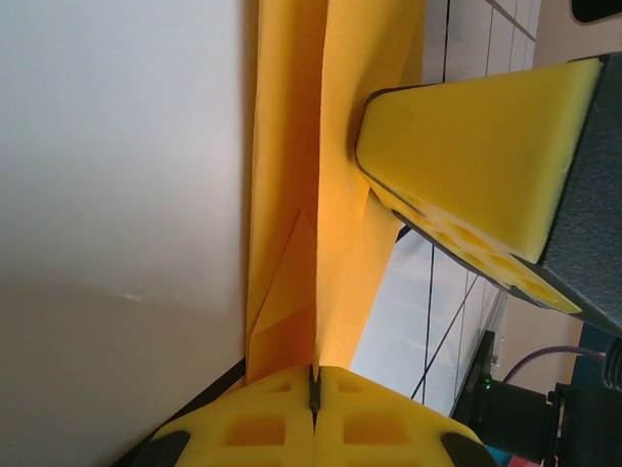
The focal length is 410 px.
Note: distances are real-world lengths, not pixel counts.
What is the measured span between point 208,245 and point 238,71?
31 mm

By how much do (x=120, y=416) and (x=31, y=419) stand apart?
0.013 m

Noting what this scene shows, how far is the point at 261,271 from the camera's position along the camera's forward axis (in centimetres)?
8.4

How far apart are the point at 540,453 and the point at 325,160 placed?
1.269ft

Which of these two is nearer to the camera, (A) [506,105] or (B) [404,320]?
(A) [506,105]

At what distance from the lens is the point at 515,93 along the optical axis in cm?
7.0

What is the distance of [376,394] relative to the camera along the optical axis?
0.075m

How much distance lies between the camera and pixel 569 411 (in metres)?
0.344

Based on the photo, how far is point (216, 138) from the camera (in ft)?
0.228

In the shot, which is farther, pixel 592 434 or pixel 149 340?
pixel 592 434

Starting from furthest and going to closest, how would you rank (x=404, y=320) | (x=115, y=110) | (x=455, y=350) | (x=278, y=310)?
(x=455, y=350) → (x=404, y=320) → (x=278, y=310) → (x=115, y=110)

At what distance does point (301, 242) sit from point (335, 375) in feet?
0.096

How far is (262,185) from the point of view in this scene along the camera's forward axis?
0.079 meters

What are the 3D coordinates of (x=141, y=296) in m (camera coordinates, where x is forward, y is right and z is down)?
(0.061, -0.026, 0.010)

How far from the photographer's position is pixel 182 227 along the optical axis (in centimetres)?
6.6

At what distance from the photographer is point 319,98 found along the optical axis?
0.084 meters

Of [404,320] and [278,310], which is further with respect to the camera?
[404,320]

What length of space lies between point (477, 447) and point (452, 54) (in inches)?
6.85

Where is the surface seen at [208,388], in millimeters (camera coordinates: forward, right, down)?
(77, -20, 30)

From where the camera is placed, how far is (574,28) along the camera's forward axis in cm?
50.4

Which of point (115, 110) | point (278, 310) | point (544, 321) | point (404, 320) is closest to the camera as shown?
point (115, 110)

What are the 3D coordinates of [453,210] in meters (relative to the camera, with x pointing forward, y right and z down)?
(0.076, 0.027, -0.004)
